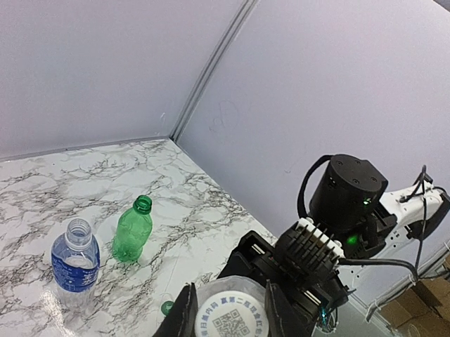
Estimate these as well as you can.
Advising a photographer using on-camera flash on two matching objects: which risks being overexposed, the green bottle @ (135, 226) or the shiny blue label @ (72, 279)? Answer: The shiny blue label.
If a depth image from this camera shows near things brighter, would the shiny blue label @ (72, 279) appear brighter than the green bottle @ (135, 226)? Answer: Yes.
